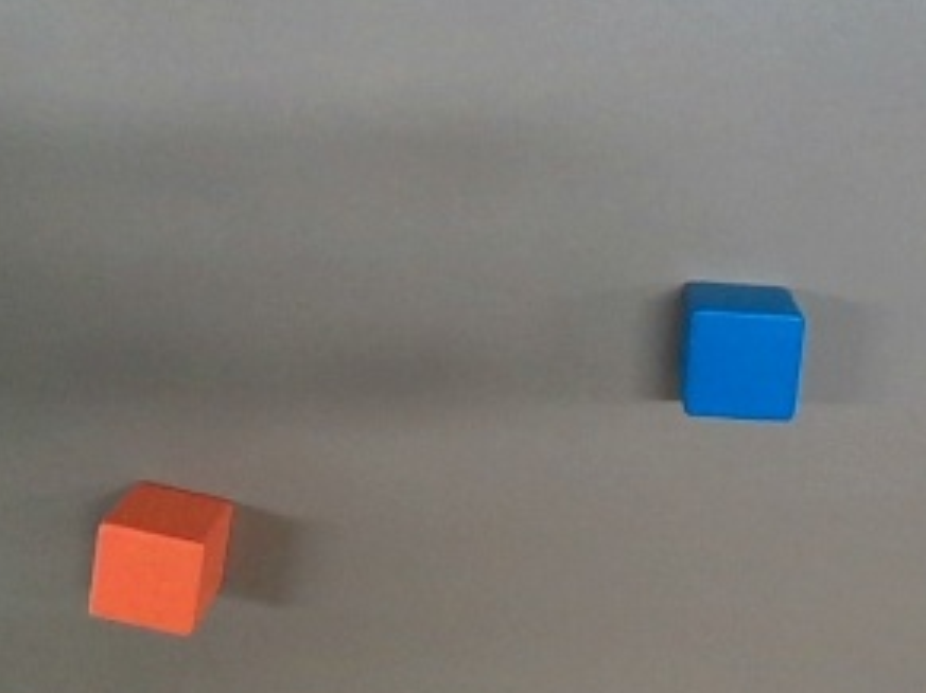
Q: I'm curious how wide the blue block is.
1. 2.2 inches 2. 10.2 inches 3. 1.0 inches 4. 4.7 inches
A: 1.
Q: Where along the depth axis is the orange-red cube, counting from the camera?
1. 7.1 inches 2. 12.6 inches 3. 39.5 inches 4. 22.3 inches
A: 4.
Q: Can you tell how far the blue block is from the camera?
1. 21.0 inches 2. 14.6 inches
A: 1.
